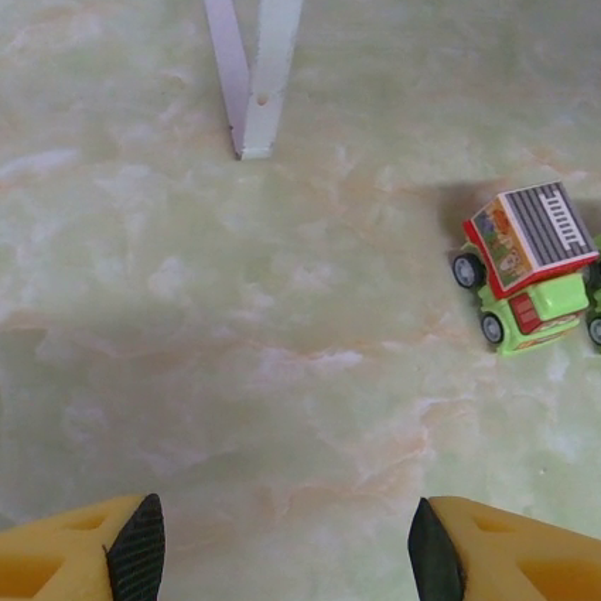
Relative to my fingers, the toy cars at column 526, row 266 is on my right.
The axial distance from the jaws to the toy cars at column 526, row 266 is 90 millimetres.
